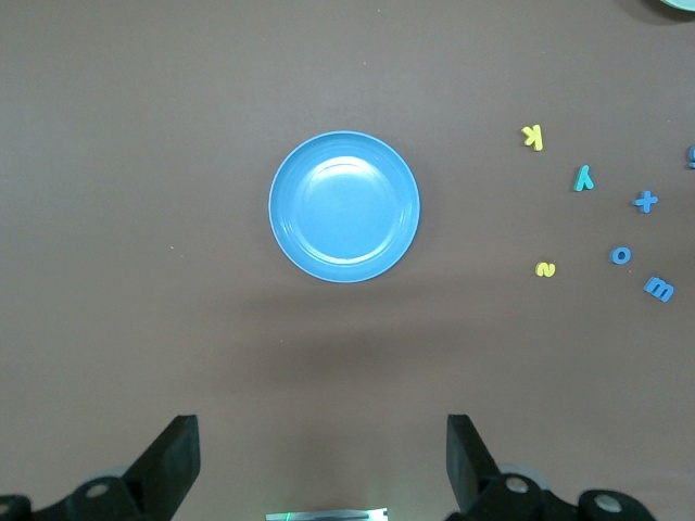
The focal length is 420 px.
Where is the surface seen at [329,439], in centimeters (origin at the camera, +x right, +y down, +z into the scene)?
(-3.2, 26.4, 63.6)

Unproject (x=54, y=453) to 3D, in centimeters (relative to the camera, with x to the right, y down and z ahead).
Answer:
(-45.4, 28.8, 63.9)

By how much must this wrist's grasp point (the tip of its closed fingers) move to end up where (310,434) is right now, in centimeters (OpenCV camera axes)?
(-5.2, 19.4, 47.1)

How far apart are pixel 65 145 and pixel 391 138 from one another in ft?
1.43

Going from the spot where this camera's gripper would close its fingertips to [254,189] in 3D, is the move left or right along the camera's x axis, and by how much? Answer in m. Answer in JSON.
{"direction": "left", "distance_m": 0.120}

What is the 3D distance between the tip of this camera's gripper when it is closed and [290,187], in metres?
0.43

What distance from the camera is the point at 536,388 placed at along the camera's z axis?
62.3cm

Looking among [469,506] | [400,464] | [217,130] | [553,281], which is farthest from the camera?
[400,464]

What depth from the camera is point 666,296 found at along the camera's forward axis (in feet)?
1.96

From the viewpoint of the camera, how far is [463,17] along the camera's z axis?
530mm

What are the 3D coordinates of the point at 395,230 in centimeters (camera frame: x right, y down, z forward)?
(6.0, -4.6, 56.6)

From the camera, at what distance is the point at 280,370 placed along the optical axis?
61.6 cm

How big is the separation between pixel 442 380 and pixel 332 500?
0.856 ft

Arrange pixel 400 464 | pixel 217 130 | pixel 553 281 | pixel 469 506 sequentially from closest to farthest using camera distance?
pixel 469 506, pixel 217 130, pixel 553 281, pixel 400 464

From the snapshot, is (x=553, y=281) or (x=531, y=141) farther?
(x=553, y=281)

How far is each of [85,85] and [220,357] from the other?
407 millimetres

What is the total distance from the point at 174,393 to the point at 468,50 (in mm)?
630

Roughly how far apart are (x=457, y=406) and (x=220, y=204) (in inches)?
17.72

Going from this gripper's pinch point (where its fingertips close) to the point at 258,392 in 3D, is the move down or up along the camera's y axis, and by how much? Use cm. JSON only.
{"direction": "down", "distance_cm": 12.6}

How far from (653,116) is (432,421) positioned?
0.52 metres

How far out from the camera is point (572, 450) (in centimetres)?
64.2

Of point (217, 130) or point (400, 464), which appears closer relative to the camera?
point (217, 130)

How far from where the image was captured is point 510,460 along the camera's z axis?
25.37 inches

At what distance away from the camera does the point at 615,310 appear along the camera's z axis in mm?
602

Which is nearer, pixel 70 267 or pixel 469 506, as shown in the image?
pixel 469 506

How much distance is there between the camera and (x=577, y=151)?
22.10 inches

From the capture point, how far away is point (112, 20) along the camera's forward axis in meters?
0.53
